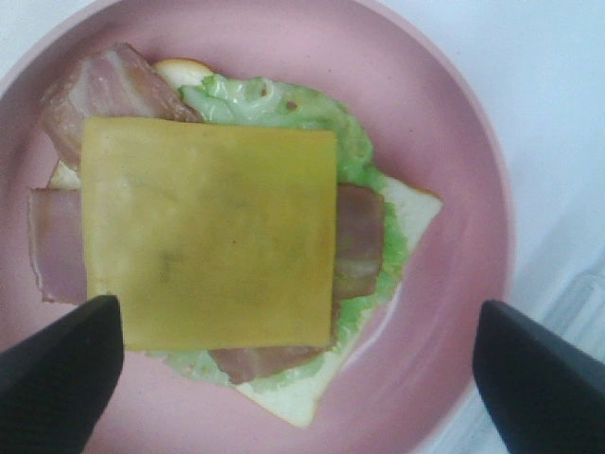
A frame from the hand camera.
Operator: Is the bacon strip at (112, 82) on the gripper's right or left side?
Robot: left
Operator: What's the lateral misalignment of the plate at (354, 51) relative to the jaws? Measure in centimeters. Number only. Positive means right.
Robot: 2
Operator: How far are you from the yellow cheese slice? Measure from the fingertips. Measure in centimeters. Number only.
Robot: 6
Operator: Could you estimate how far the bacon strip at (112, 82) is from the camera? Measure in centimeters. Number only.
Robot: 16
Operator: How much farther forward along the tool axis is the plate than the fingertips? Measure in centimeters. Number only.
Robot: 10
